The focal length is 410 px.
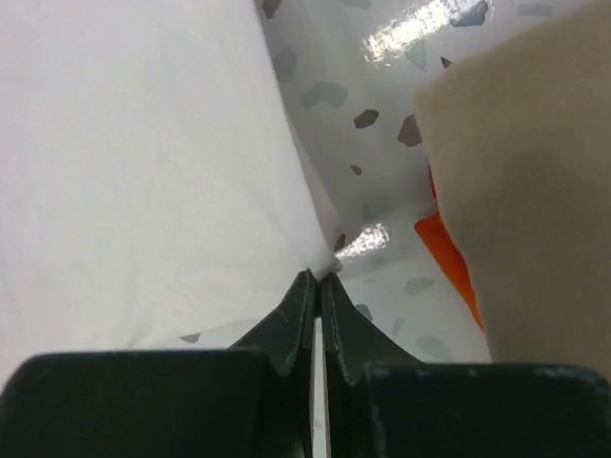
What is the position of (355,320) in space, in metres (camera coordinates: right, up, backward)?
(0.012, -0.022, -0.097)

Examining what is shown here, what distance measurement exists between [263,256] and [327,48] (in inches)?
3.88

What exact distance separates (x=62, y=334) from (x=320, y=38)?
26.7cm

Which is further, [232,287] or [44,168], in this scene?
[44,168]

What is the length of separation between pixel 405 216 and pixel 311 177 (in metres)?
0.04

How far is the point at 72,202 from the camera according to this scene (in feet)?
0.79

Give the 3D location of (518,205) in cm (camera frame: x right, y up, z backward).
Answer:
(4.2, 0.5, -8.0)

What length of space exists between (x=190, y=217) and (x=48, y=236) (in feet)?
0.36

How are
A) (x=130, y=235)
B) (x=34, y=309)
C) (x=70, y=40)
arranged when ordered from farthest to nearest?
(x=34, y=309)
(x=130, y=235)
(x=70, y=40)

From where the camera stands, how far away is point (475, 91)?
7.5cm

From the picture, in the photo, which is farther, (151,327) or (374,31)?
(151,327)

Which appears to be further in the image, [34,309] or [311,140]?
[34,309]

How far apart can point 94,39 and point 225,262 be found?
0.397 feet

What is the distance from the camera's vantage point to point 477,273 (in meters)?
0.10

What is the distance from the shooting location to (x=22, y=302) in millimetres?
295

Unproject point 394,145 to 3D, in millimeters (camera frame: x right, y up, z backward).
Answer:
(35, 33, -162)

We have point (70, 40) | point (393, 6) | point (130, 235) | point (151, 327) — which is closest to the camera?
point (393, 6)

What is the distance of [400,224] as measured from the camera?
0.17 m

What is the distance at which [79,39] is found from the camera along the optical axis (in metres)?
0.20

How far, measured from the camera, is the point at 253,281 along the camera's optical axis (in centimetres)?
21.1

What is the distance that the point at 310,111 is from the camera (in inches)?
6.68

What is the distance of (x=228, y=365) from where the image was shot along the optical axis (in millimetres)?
33

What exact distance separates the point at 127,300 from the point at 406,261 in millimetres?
172
